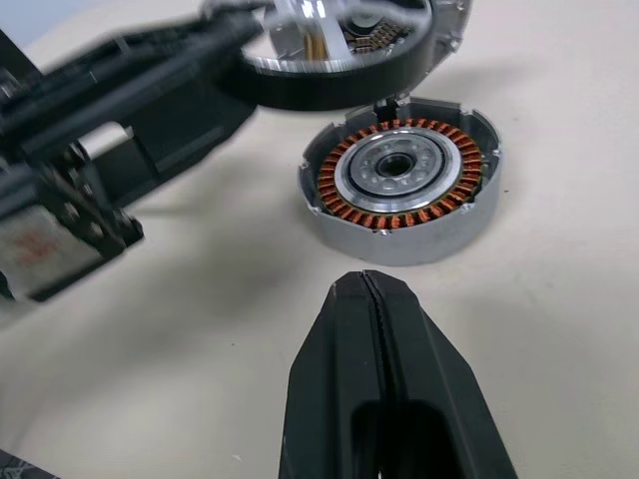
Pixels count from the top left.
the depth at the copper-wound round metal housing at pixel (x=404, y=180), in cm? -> 18.0cm
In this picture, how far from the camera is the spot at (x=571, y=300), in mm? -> 148mm
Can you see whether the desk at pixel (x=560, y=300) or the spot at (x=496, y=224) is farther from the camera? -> The spot at (x=496, y=224)
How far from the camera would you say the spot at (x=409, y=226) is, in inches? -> 6.5in
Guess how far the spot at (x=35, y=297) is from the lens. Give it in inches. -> 4.4in
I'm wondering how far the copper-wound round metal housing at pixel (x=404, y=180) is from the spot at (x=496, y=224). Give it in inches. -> 1.8in
